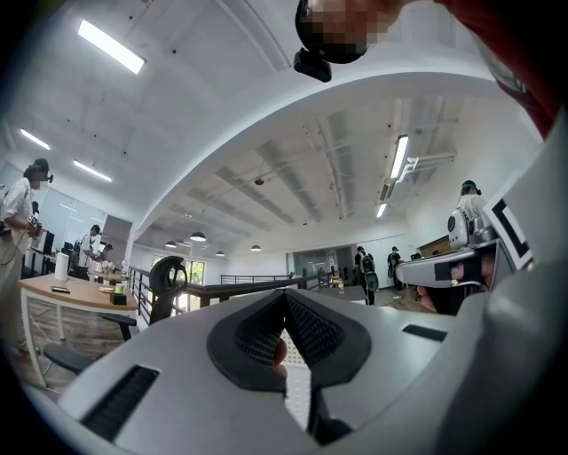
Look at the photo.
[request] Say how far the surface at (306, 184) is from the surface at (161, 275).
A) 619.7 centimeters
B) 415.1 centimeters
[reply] B
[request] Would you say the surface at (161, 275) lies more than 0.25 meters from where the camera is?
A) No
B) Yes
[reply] B
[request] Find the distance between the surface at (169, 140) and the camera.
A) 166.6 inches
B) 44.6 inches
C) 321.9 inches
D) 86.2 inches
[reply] D
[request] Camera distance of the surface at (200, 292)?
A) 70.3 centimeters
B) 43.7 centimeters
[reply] A
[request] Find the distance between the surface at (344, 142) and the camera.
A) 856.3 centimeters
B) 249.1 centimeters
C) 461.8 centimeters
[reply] B
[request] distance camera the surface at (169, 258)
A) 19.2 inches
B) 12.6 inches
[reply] A
